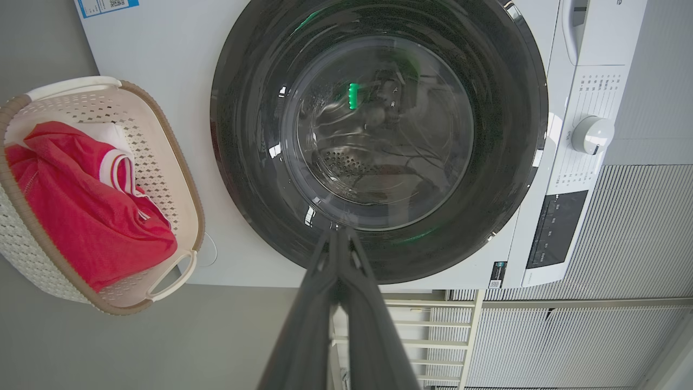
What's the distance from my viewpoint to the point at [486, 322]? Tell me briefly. Maybe 140.0 cm.
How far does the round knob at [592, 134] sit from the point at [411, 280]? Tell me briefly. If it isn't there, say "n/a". That's roughly 32.5 cm.
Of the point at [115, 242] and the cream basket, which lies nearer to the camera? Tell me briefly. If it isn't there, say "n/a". The point at [115, 242] sits closer.
